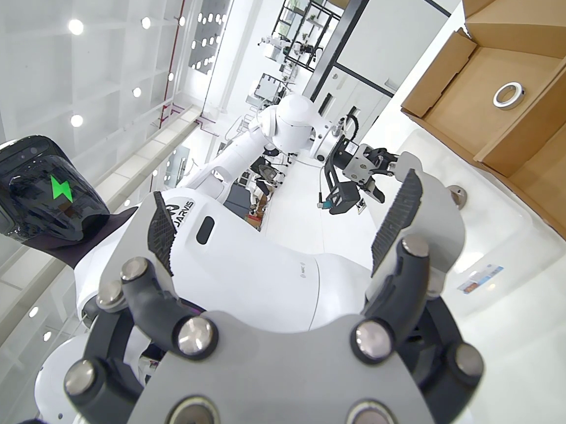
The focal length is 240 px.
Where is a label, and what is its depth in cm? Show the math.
Location: (480, 276)
Edges: (460, 290), (496, 265)
Apparent size = √((496 − 460)² + (290 − 265)²) = 44 px
Actual size ≈ 6.7 cm
Depth = focal length × actual size / apparent size = 240 × 6.7 / 44 = 36.5 cm
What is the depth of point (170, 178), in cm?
663.6
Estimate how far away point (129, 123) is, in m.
5.929
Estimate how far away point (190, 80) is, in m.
6.675
